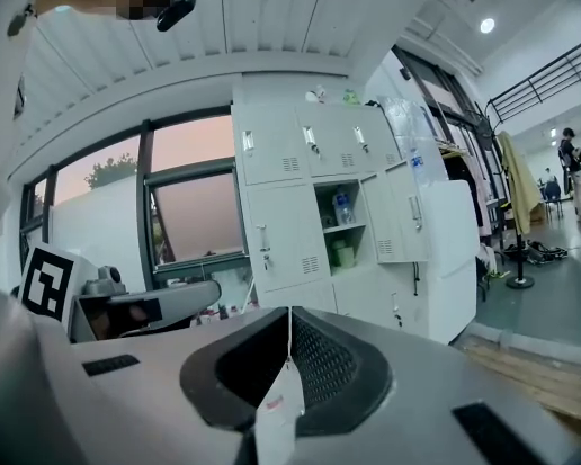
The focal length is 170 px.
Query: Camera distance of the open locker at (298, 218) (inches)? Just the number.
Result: 27.8
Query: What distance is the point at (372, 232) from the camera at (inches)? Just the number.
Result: 30.1
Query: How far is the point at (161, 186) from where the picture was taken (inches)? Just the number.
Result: 50.1
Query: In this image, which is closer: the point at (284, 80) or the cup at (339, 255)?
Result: cup at (339, 255)
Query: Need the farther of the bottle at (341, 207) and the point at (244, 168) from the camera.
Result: bottle at (341, 207)
